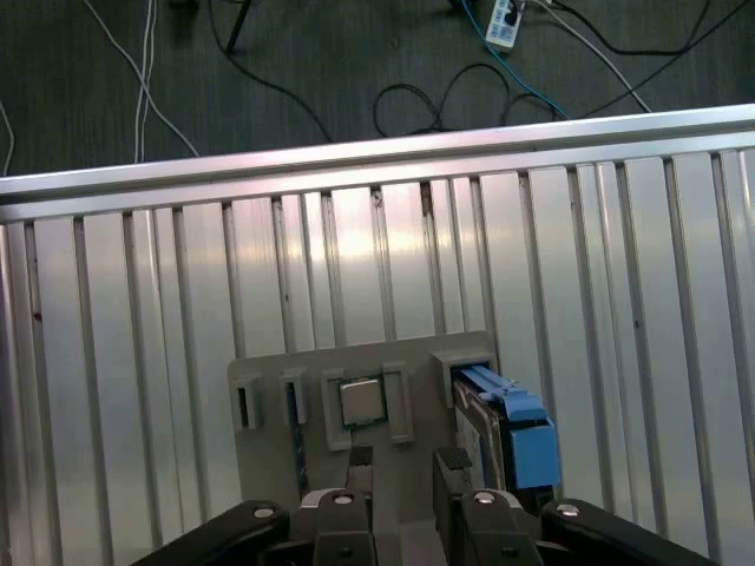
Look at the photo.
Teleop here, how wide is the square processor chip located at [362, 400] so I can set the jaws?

About 3.1 cm, judging by the image.

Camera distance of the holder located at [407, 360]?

Looks like 36.1 cm.

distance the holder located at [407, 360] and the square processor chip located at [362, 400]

Best guess: 4.6 cm.

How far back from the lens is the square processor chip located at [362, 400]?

Roughly 35.2 cm from the viewpoint.

